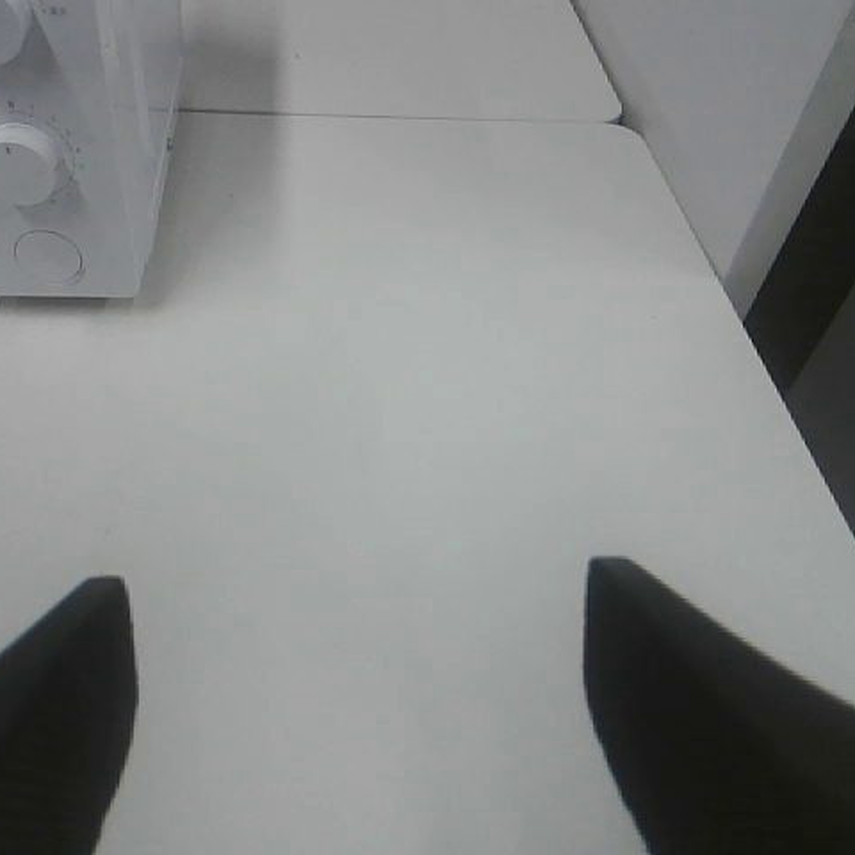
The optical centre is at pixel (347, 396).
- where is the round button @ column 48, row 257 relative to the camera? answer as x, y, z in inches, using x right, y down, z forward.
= -6.4, -3.0, 19.3
